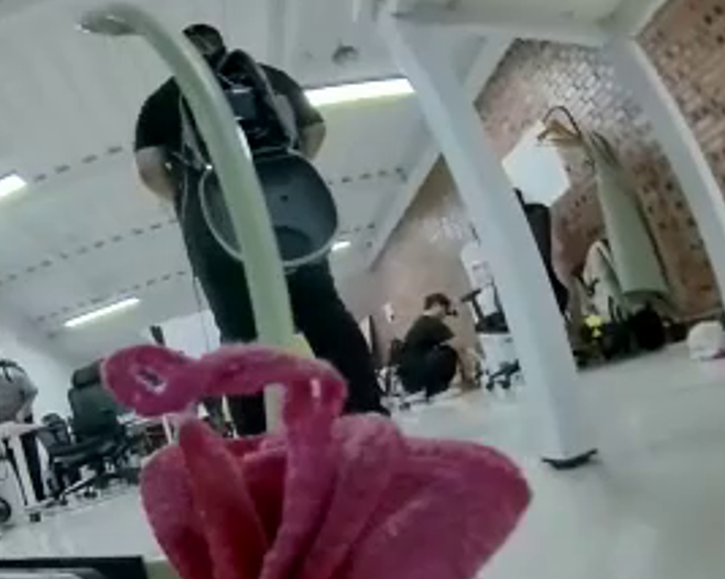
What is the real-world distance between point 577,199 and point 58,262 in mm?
5499

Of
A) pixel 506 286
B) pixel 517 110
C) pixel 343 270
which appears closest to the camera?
pixel 506 286

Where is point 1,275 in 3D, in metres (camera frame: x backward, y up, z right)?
(-4.113, 0.497, -4.448)

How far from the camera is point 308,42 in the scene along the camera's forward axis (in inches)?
130.36

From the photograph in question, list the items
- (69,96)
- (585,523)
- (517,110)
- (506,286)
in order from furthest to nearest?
1. (517,110)
2. (69,96)
3. (506,286)
4. (585,523)

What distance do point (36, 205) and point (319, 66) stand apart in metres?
2.973

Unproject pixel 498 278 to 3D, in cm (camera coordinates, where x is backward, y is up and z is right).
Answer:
(-56.6, 1.9, 18.0)

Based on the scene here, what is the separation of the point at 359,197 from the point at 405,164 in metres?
0.822

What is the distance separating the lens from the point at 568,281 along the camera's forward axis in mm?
2590

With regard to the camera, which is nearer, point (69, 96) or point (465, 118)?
point (465, 118)

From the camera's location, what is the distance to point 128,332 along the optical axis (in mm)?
5752

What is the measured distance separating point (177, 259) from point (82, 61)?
3596 mm

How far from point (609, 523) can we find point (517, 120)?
147.09 inches

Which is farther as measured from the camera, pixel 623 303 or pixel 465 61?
pixel 465 61

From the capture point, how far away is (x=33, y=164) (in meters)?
3.071

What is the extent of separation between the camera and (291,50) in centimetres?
333.6

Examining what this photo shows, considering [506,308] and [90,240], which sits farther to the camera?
[90,240]

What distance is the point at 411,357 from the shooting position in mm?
3556

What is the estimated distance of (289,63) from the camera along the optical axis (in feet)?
11.322

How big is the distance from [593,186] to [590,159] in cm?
56.0

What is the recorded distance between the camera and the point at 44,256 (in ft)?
14.101

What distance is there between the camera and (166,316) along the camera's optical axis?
592.9 cm

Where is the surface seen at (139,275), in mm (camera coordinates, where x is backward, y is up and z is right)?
(-5737, 355, -3283)
